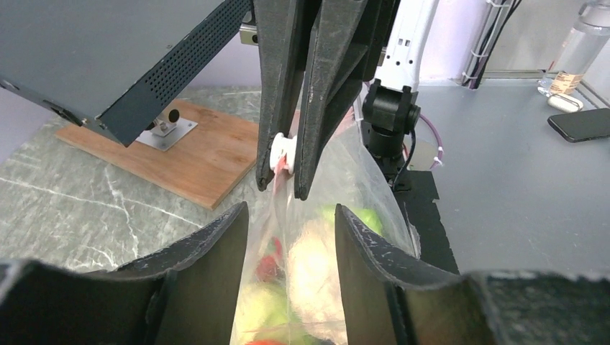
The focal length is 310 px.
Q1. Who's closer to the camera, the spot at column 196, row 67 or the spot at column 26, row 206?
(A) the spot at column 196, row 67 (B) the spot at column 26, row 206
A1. A

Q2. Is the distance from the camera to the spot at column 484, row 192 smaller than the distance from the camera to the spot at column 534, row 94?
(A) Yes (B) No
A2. A

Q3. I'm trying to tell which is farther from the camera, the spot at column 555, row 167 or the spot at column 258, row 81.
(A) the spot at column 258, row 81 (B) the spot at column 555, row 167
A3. A

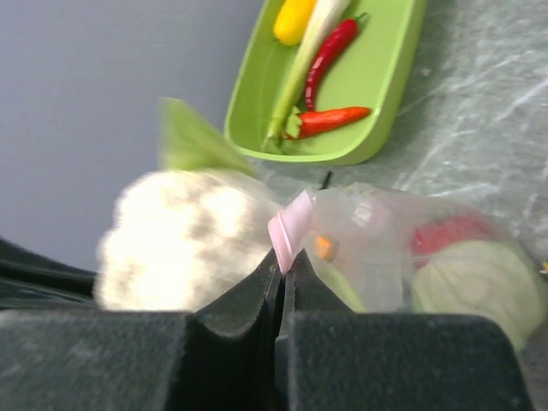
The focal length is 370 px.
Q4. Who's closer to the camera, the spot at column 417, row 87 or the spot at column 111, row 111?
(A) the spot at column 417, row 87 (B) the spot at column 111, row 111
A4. A

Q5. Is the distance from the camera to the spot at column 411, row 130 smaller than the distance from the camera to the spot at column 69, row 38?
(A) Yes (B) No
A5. A

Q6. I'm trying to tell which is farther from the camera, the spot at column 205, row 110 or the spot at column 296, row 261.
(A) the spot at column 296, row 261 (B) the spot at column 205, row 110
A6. B

